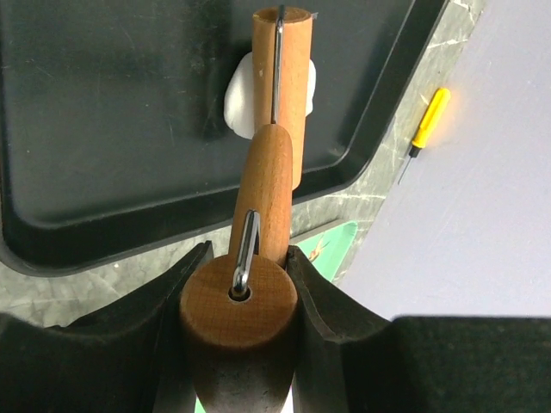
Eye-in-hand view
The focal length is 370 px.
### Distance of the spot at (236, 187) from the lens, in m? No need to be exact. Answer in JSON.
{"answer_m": 0.29}

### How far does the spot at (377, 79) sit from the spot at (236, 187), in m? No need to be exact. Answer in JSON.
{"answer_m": 0.18}

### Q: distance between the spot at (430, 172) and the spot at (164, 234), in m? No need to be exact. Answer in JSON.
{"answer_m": 0.44}

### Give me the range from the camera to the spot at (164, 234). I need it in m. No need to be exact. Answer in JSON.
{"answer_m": 0.23}

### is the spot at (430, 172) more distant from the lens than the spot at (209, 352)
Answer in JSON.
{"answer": true}

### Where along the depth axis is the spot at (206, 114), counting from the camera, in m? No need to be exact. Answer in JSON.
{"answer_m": 0.23}

